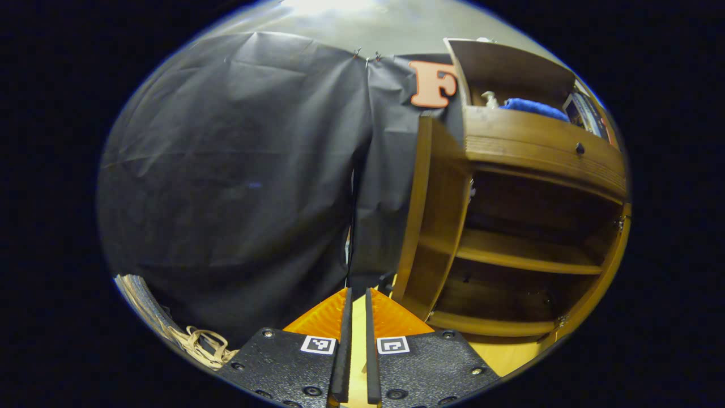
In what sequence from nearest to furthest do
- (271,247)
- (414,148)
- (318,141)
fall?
(271,247) < (318,141) < (414,148)

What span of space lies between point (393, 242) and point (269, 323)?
2.121ft

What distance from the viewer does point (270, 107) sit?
0.442 m

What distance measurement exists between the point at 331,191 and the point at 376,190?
207 millimetres

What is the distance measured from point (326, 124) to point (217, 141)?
373mm

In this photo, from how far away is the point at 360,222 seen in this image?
73.7 centimetres

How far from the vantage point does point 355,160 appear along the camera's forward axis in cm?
65.5

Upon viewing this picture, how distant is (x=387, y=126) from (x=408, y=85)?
314 mm

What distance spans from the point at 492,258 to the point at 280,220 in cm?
55.0

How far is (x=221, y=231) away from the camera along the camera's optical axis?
14.45 inches

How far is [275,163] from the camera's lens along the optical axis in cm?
46.6

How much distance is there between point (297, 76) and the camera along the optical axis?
492 mm

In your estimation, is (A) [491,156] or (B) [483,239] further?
(B) [483,239]

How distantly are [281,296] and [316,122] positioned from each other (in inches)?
27.13

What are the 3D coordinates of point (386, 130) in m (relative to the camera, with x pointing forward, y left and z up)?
(0.697, -0.102, 0.363)

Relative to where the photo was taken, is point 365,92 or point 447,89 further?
point 365,92

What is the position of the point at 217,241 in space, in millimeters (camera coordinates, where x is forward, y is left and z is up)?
(357, 381, -103)

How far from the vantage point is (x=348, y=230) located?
75.9 centimetres

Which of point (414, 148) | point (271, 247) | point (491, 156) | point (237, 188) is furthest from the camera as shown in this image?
point (414, 148)

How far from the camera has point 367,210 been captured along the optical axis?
2.396ft

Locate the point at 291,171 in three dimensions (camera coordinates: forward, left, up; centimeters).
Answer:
(49.6, 20.8, 11.6)

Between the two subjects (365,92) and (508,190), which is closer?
(508,190)

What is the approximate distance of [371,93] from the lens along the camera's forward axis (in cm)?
71.6
